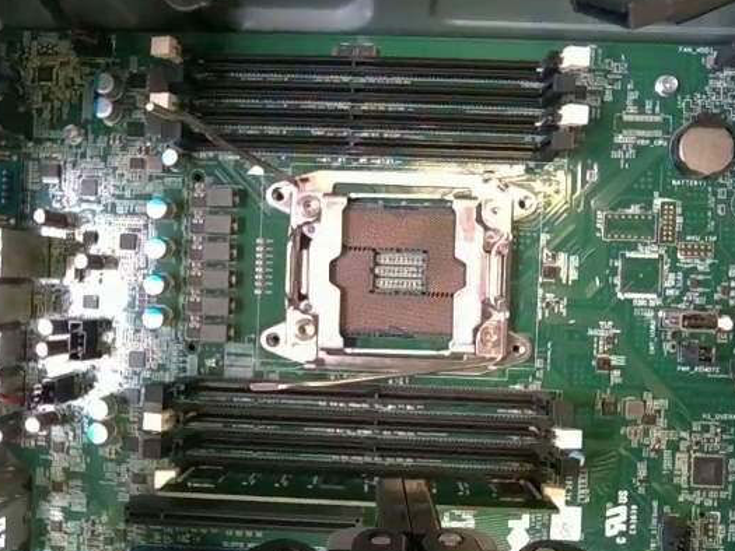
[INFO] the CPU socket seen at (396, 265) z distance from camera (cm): 21.2
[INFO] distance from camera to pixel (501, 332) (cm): 20.7
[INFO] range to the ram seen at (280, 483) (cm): 19.6
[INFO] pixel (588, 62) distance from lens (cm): 19.4
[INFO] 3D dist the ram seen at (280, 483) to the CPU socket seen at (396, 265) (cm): 9.1
